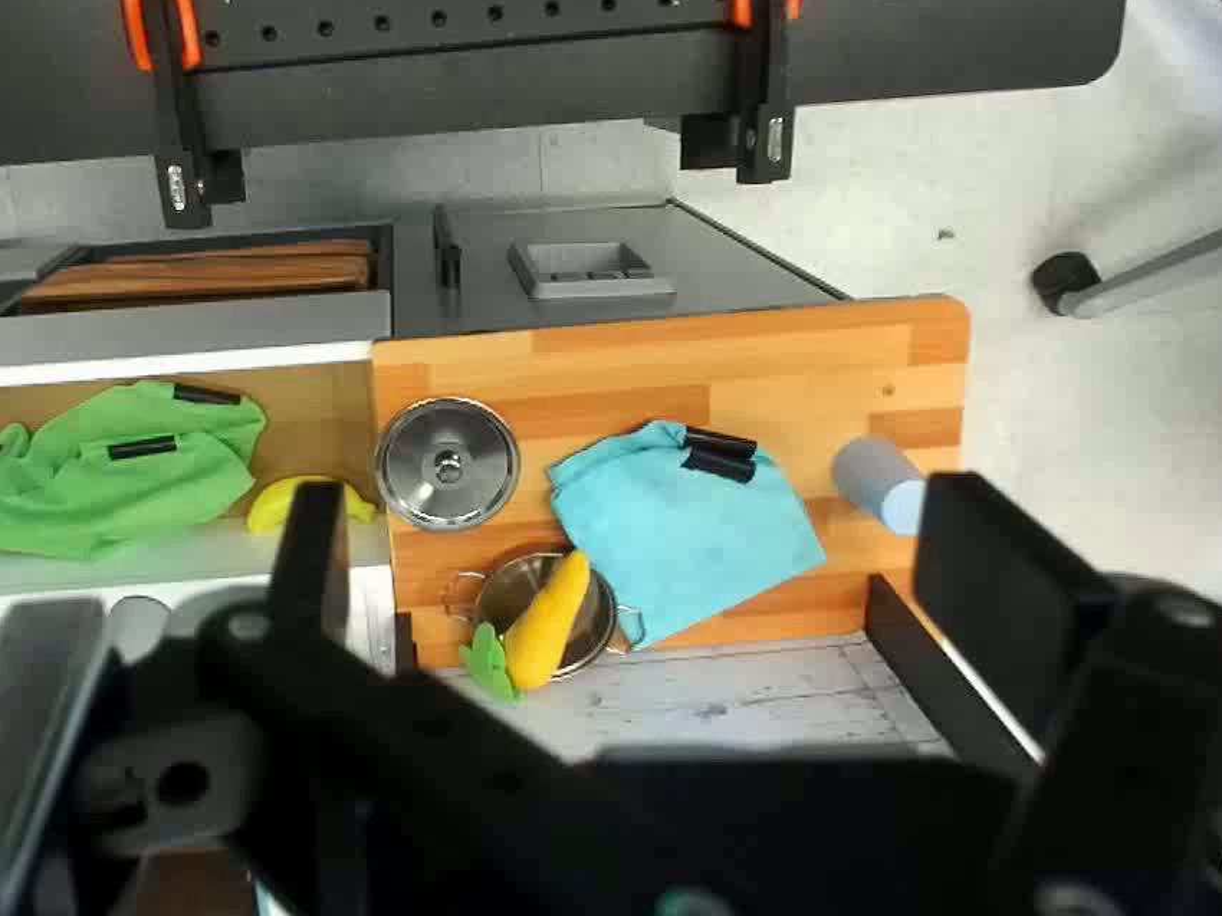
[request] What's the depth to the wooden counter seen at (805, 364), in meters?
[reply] 0.720 m
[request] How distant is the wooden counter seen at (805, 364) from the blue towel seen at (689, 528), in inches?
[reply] 5.4 in
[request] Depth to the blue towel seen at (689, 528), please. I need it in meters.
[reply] 0.730 m
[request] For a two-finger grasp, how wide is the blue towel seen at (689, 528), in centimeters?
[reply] 14.4 cm
